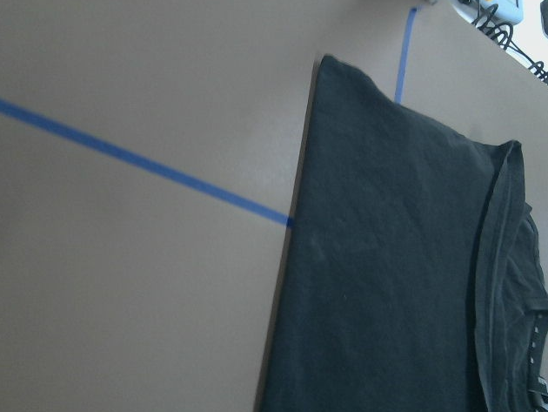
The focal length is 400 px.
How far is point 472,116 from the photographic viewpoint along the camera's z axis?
0.55 metres

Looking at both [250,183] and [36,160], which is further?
[250,183]

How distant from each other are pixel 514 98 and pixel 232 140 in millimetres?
481

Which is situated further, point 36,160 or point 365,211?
point 365,211

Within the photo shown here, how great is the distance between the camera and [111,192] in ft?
1.00

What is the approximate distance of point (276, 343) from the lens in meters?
0.34

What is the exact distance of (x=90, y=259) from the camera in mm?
287

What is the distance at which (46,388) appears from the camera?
259 millimetres

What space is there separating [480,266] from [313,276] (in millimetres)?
233

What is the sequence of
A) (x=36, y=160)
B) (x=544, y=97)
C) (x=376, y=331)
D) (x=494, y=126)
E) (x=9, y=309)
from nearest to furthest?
1. (x=9, y=309)
2. (x=36, y=160)
3. (x=376, y=331)
4. (x=494, y=126)
5. (x=544, y=97)

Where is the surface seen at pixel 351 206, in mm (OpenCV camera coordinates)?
(79, 0, 411)

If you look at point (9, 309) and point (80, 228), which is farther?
point (80, 228)

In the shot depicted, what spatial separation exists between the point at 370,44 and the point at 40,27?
0.34 meters

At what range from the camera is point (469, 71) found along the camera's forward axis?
0.56 metres

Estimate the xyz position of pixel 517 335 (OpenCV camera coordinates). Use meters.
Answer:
(0.281, 0.149, 0.462)

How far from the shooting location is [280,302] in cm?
35.0

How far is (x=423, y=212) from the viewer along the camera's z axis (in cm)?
46.0

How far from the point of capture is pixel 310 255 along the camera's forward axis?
373mm

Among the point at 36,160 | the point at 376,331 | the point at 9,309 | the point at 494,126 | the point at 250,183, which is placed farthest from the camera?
the point at 494,126

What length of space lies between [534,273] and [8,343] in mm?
555

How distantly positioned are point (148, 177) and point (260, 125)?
11.8 centimetres

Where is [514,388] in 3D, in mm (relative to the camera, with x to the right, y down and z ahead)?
(280, 212, 466)

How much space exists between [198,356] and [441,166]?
35.6 cm
